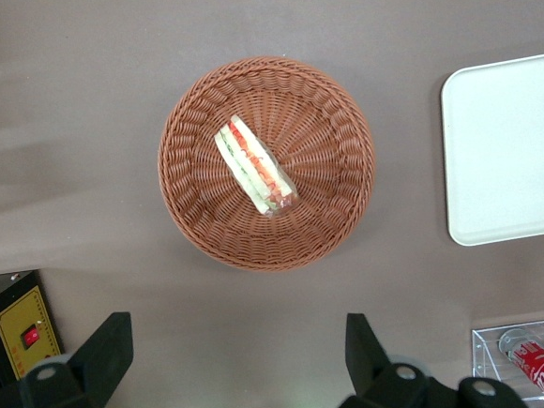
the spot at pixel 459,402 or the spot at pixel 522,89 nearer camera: the spot at pixel 459,402
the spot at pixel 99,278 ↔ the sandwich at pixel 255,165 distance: 34.0 centimeters
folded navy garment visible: N
